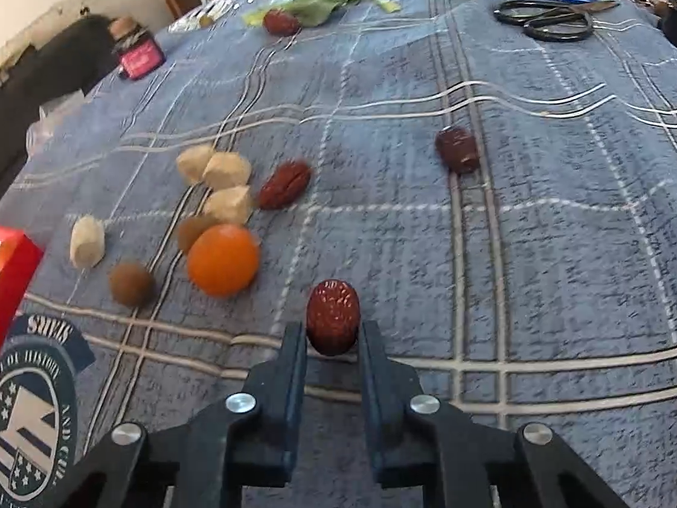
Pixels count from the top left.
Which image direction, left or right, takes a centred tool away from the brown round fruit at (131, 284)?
right

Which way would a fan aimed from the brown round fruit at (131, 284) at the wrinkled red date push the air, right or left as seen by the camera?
right

